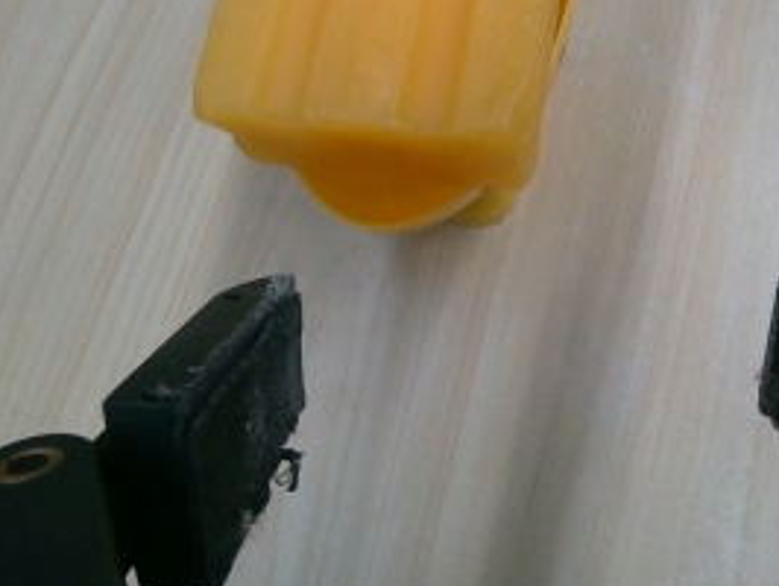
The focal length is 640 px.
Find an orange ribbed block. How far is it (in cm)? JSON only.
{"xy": [388, 27], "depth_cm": 12.6}
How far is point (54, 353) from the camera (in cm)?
21.6
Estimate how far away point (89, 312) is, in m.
0.218
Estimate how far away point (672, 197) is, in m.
0.199
